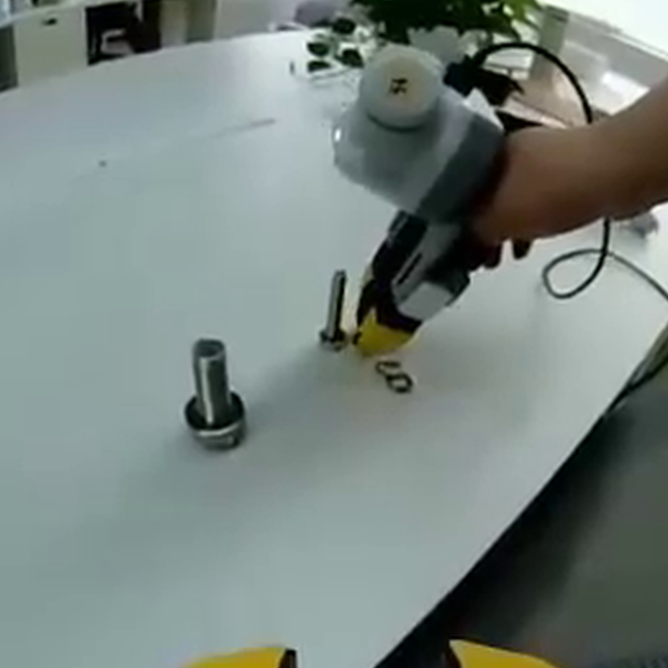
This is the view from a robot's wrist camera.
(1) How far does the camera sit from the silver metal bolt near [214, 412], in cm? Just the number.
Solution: 29.5
